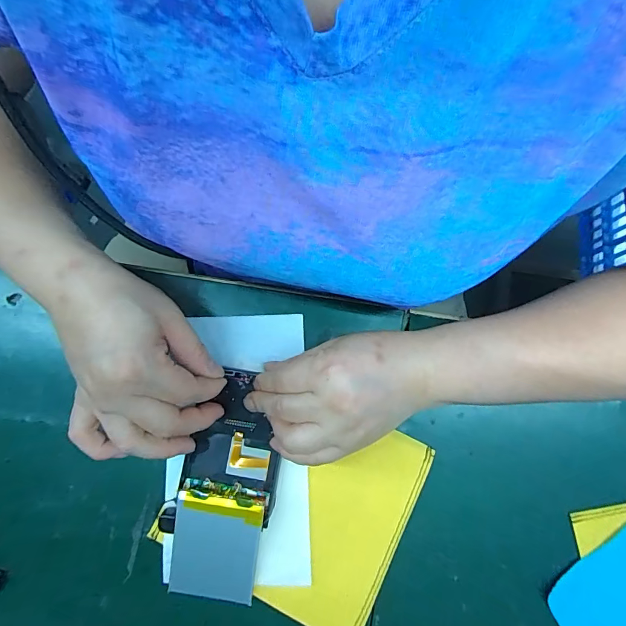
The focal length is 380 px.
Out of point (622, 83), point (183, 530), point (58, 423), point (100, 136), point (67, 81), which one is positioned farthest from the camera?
point (58, 423)

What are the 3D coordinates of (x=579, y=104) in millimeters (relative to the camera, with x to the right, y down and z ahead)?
(99, -77, 140)

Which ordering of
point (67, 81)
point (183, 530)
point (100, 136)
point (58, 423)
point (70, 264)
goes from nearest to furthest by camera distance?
point (67, 81), point (100, 136), point (70, 264), point (183, 530), point (58, 423)

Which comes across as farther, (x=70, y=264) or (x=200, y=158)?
(x=70, y=264)

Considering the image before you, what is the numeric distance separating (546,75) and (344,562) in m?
0.31

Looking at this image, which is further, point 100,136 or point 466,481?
point 466,481

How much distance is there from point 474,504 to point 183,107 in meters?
0.33

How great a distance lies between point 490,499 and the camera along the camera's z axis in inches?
11.52

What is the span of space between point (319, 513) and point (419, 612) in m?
0.10

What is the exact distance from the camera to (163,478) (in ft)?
0.96

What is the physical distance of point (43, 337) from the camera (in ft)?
1.03

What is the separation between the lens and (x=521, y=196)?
0.17 meters

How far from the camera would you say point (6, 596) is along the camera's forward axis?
0.925ft

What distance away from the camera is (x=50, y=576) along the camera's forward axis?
28.5 cm

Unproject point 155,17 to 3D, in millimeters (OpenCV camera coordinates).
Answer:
(-59, -111, 142)

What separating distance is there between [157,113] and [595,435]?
37.3 cm

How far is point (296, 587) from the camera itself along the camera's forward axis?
0.28 metres

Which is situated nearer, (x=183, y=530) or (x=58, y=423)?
(x=183, y=530)

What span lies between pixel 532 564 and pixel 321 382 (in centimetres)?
22.5

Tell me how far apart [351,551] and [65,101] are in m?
0.33

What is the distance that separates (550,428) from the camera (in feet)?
0.99

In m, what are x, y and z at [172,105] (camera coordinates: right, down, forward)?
(-0.063, -0.093, 0.168)

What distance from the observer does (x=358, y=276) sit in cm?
22.7
